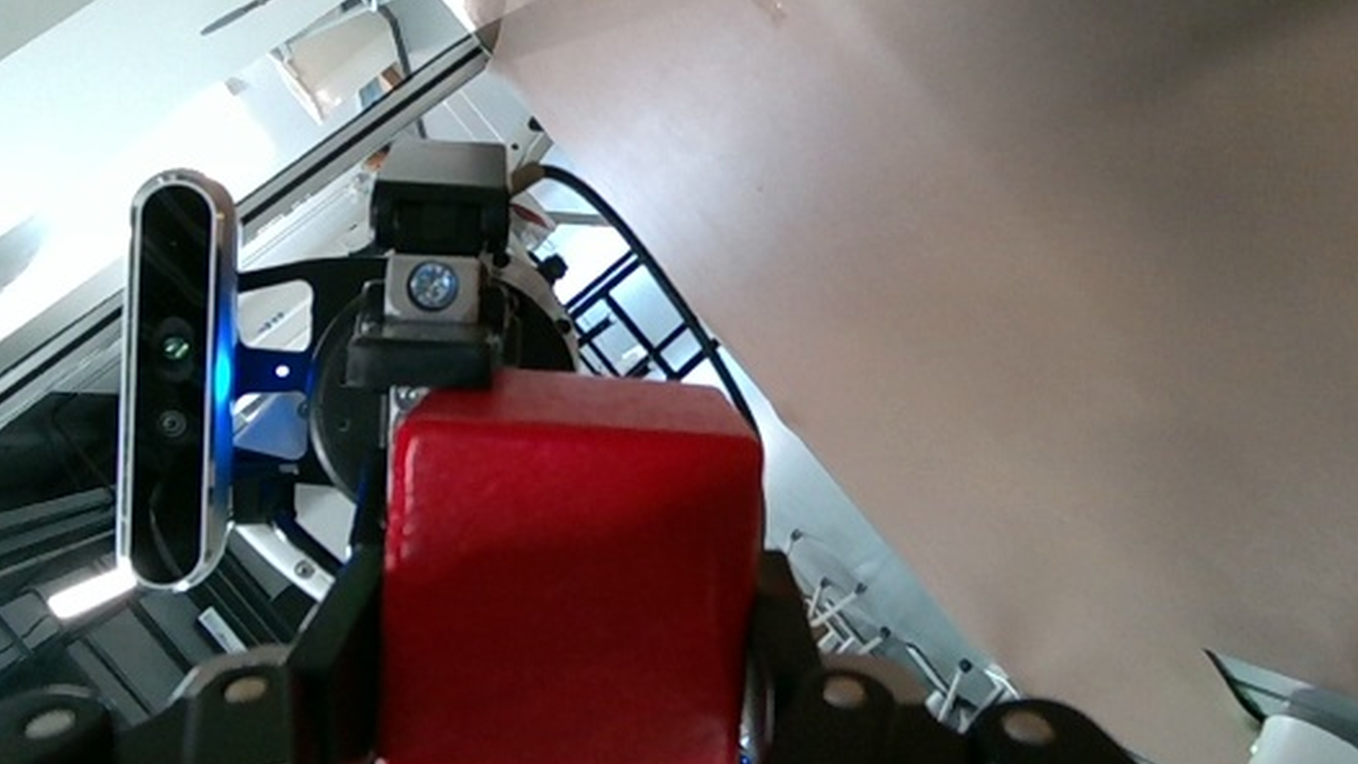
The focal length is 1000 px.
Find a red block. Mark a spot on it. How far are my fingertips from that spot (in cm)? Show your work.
Where the fingertips would meet: pixel (578, 602), depth ≈ 16.4 cm
Red block: pixel (577, 517), depth ≈ 13.6 cm
Ahead = object depth - fingertip depth = 13.6 - 16.4 = -2.8 cm
Right of the fingertips ≈ 0.2 cm
Down from the fingertips ≈ -2.2 cm
Distance = √(ahead² + right² + down²) = √((-2.8)² + 0.2² + (-2.2)²) = 3.6 cm
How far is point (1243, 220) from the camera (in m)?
0.486
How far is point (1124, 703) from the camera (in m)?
1.056
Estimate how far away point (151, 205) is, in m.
0.266
